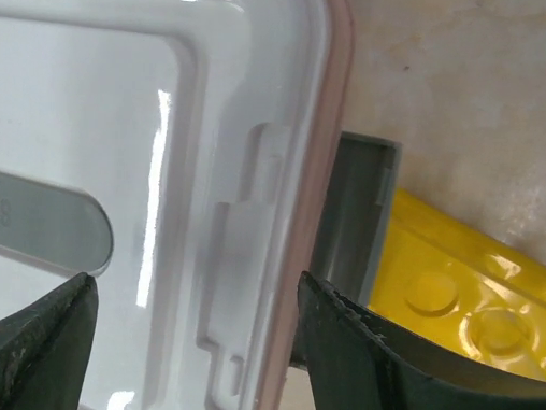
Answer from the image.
depth of the lid at pixel column 49, row 119
=> around 17.5 cm
Which way is the lid at pixel column 49, row 119, left or right of the gripper jaws?
=> left
